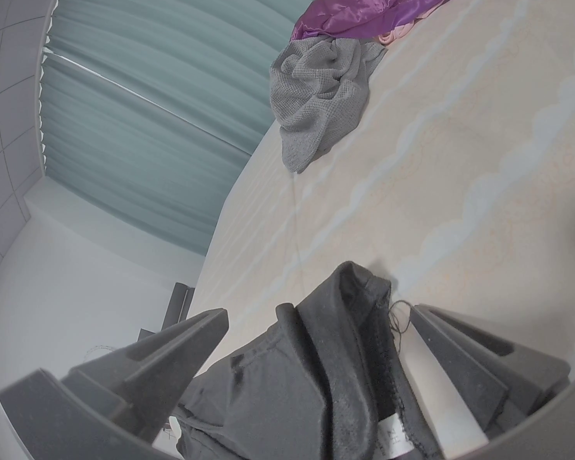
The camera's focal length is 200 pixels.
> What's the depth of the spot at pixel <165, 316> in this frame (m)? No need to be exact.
1.98 metres
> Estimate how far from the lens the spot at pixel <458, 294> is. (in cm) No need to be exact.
7 centimetres
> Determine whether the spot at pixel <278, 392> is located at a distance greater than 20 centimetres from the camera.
Nope
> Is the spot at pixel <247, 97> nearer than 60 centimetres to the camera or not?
Nope
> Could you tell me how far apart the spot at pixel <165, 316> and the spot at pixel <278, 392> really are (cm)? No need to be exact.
243 centimetres
